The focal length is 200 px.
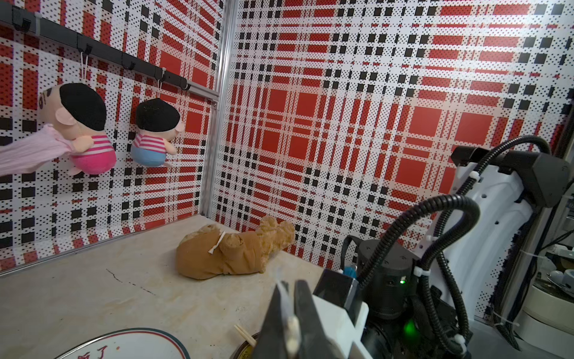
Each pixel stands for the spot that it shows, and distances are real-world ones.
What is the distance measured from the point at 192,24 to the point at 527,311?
3.957ft

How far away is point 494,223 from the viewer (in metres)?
0.284

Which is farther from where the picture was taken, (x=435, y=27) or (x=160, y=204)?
(x=160, y=204)

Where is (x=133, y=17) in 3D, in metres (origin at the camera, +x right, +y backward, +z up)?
(-0.394, -0.507, 0.377)

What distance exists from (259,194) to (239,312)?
431 mm

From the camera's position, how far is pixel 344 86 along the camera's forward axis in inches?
25.66

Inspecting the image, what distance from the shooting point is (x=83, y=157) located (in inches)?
16.21

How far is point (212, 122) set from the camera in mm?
822

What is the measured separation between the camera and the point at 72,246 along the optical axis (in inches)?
20.20

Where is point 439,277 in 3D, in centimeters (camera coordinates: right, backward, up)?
(19.6, -26.4, -12.2)

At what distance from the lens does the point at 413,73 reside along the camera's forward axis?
1.908 ft

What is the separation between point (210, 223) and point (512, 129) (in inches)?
37.36

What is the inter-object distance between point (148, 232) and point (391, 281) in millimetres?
687

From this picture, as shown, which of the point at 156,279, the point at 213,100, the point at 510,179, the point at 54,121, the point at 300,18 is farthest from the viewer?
the point at 213,100

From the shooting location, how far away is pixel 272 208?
0.786 m

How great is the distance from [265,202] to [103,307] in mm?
509

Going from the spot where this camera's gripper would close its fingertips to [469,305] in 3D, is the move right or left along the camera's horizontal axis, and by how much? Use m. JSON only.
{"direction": "right", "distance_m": 0.266}

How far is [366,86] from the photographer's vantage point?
62.8cm

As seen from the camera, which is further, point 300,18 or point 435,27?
point 300,18

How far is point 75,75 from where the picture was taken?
1.460 feet

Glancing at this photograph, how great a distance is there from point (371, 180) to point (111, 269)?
0.715 m

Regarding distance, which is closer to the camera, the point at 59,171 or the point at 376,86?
the point at 59,171

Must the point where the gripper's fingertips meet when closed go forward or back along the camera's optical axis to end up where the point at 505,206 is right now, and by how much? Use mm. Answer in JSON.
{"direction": "forward", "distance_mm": 185}

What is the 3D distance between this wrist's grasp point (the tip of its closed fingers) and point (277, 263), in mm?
552

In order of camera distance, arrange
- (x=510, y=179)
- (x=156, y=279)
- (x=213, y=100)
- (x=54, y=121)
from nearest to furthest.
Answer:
(x=510, y=179) → (x=54, y=121) → (x=156, y=279) → (x=213, y=100)

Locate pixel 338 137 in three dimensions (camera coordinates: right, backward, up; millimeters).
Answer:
(161, -672, 124)

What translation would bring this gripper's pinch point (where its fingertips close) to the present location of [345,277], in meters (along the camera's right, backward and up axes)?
(0.042, -0.057, -0.020)
